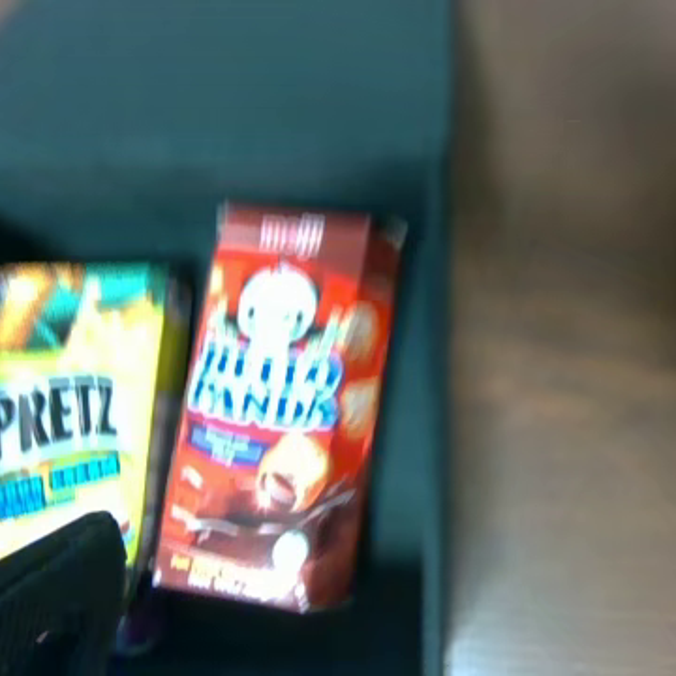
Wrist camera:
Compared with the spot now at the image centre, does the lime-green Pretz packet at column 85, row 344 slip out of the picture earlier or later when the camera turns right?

earlier

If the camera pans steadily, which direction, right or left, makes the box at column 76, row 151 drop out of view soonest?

right

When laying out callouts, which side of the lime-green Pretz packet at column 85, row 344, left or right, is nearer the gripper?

right

